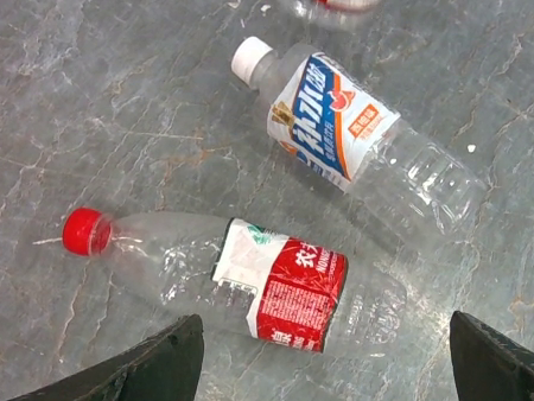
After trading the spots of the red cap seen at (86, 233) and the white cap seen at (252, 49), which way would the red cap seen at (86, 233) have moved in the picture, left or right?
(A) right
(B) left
A
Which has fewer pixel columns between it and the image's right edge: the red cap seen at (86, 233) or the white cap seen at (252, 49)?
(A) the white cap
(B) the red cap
A
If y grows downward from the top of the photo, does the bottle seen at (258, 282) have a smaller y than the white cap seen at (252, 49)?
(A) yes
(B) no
B
